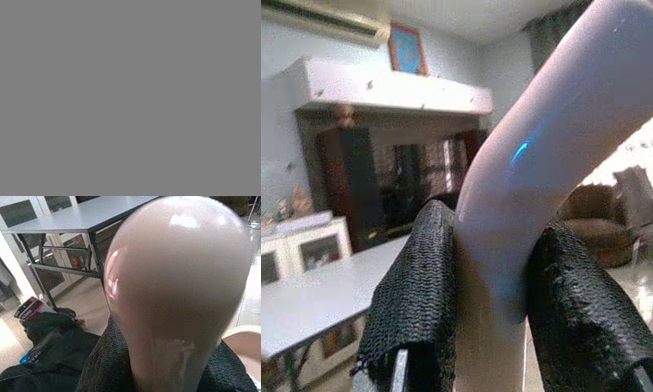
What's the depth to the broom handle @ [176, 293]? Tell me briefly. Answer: Roughly 5.7 centimeters from the viewpoint.
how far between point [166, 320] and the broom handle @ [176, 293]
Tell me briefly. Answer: Close to 0.9 centimeters.
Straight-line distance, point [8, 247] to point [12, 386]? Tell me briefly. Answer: Around 94.4 centimeters, point to point.
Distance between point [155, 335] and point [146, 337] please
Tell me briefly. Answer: It's about 0.3 centimeters.
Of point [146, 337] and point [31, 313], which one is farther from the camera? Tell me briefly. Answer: Point [31, 313] is farther.
